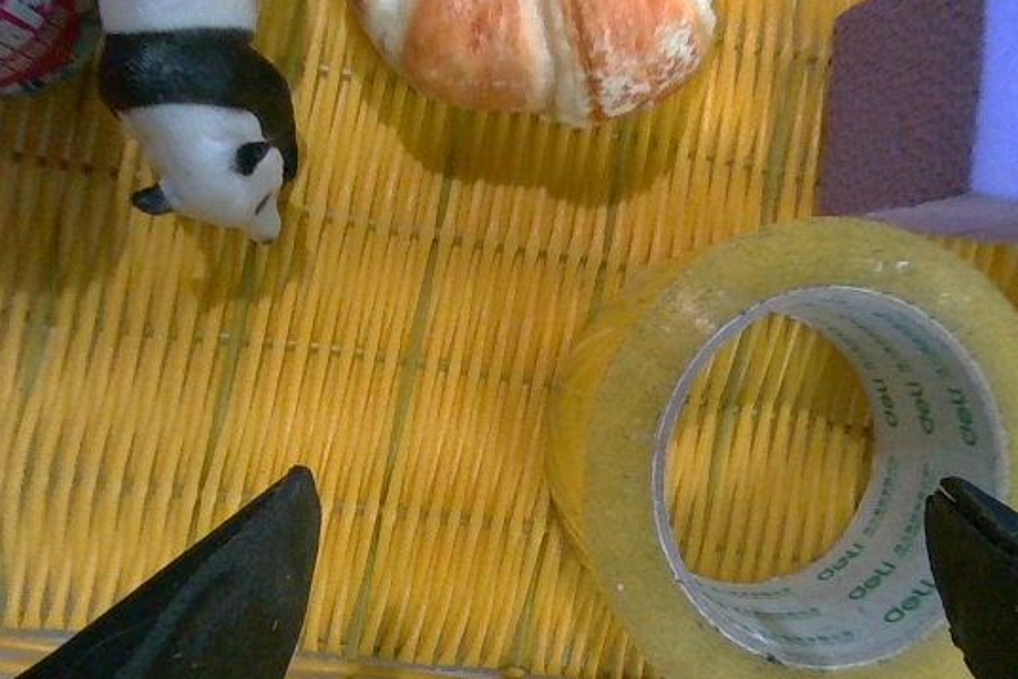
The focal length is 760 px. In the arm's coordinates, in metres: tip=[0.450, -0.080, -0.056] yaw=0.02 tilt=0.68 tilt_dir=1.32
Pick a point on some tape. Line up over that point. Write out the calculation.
Tape: pixel (833, 651)
Going straight down, the gripper lands at: (493, 465)
Offset right in the picture ~ 0.068 m
Offset up in the picture ~ -0.037 m
Picture right, in the arm's axes = (cos(yaw), sin(yaw)) = (cos(0.02), sin(0.02)) = (1.000, 0.020)
Picture up, in the arm's axes = (-sin(yaw), cos(yaw)) = (-0.020, 1.000)
Move = offset right * picture right + offset up * picture up = 0.068 * (1.000, 0.020) + (-0.037) * (-0.020, 1.000) = (0.069, -0.036) m
Target = tip + move = (0.450, -0.080) + (0.069, -0.036) = (0.519, -0.116) m
Length of the move = sqrt(0.069**2 + (-0.036)**2) = 0.078 m
Already lined up (within 0.02 m)? 0.078 >= 0.02, so no
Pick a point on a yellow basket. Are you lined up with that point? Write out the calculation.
Yellow basket: pixel (145, 368)
Going straight down, the gripper lands at: (493, 465)
Offset right in the picture ~ -0.088 m
Offset up in the picture ~ 0.022 m
Picture right, in the arm's axes = (cos(yaw), sin(yaw)) = (cos(0.02), sin(0.02)) = (1.000, 0.020)
Picture up, in the arm's axes = (-sin(yaw), cos(yaw)) = (-0.020, 1.000)
Move = offset right * picture right + offset up * picture up = -0.088 * (1.000, 0.020) + 0.022 * (-0.020, 1.000) = (-0.088, 0.020) m
Target = tip + move = (0.450, -0.080) + (-0.088, 0.020) = (0.362, -0.060) m
Length of the move = sqrt((-0.088)**2 + 0.020**2) = 0.090 m
Lined up (within 0.02 m)? 0.090 >= 0.02, so no
